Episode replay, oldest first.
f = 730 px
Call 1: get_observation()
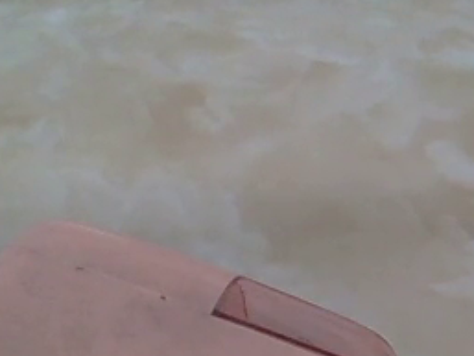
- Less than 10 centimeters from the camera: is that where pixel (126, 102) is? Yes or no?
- No.
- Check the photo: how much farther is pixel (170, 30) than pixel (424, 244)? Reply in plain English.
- Close to 7.9 centimeters.
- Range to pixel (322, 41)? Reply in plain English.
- Around 27.3 centimeters.
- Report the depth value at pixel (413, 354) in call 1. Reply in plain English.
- 17.5 centimeters from the camera.
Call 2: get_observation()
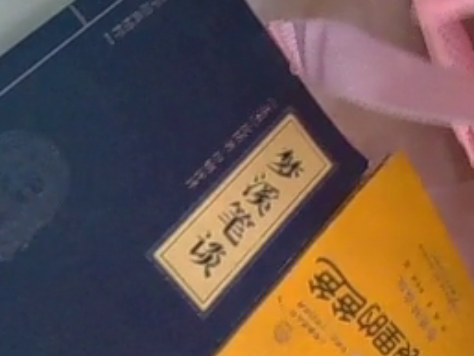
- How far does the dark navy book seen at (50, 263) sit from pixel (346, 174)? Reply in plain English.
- Best guess: 14.1 centimeters.
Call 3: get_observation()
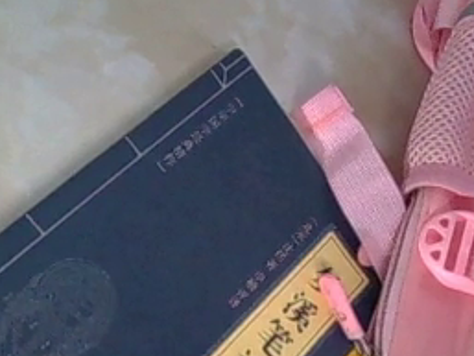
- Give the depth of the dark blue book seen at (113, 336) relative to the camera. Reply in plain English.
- About 26.4 centimeters from the camera.
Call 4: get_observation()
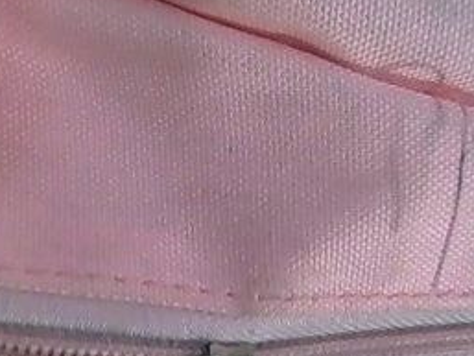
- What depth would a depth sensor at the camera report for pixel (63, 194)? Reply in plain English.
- Pixel (63, 194) sits about 11.7 centimeters away.
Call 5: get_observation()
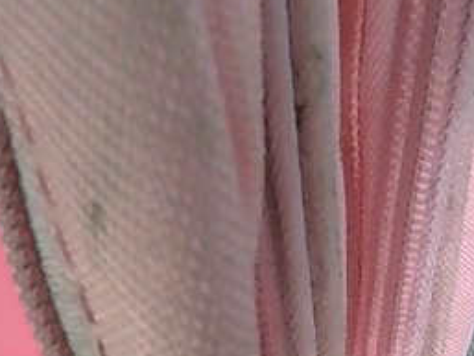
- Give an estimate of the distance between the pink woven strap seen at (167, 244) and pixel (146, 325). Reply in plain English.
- Best guess: 0.8 centimeters.
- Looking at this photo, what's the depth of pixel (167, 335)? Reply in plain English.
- 6.1 centimeters.
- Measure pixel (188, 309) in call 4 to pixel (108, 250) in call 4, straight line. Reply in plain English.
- 1.6 centimeters or so.
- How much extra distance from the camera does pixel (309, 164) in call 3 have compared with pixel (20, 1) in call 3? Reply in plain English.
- It's 4.4 centimeters deeper.
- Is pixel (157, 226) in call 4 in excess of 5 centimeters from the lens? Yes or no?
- Yes.
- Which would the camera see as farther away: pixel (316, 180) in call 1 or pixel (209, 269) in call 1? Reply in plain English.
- Pixel (316, 180) in call 1, by depth.
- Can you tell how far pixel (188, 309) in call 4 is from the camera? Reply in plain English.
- Close to 11.3 centimeters.
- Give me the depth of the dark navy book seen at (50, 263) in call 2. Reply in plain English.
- About 25.2 centimeters.
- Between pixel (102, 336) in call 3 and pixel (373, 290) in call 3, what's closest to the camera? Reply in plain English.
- It looks like pixel (102, 336) in call 3 is nearer.
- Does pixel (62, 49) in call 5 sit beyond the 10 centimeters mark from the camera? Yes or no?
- No.
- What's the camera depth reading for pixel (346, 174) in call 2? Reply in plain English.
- About 32.9 centimeters.
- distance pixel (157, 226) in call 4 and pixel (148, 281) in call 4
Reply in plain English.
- Just about 0.9 centimeters.
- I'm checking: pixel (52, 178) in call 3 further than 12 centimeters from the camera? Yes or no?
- Yes.
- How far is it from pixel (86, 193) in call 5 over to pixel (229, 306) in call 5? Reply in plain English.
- Straight line: 1.6 centimeters.
